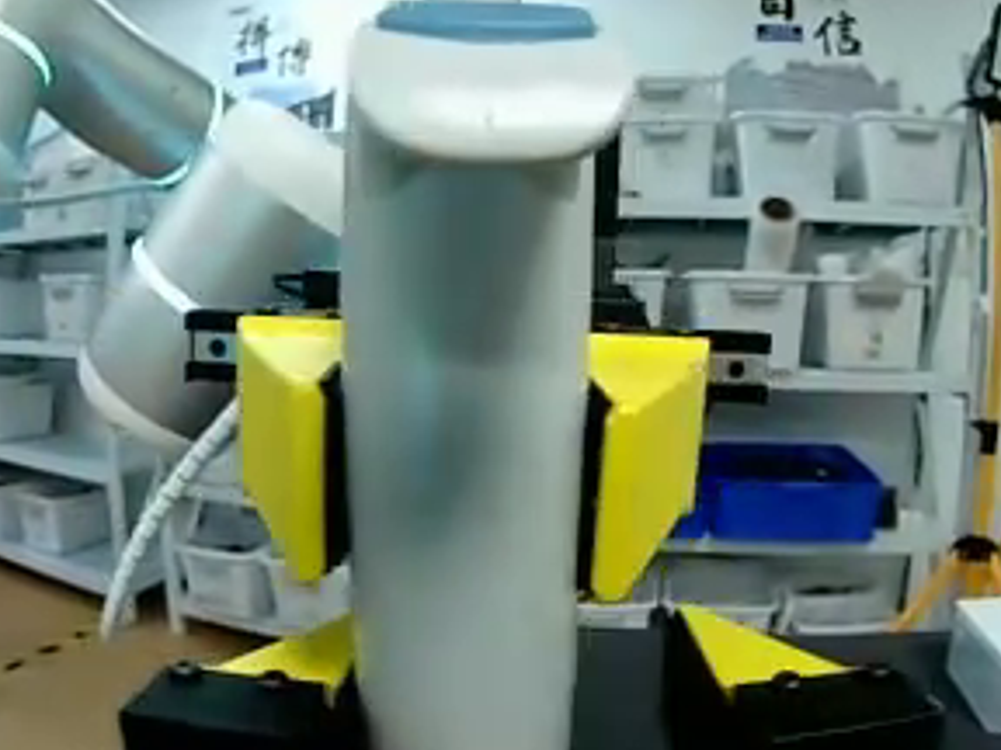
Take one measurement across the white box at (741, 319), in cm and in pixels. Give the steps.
Actual size ≈ 28.5 cm
Edges: (687, 316), (805, 323)
Size in pixels = √((805 − 687)² + (323 − 316)²) = 118 px
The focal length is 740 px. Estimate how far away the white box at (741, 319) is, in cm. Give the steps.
Depth = focal length × actual size ÷ size in pixels = 740 × 28.5 ÷ 118 = 178.7 cm
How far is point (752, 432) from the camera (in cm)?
226.1
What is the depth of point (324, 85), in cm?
255.1
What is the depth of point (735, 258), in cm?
214.4
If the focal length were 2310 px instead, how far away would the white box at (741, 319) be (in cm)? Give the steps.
Depth = focal length × actual size ÷ size in pixels = 2310 × 28.5 ÷ 118 = 557.9 cm
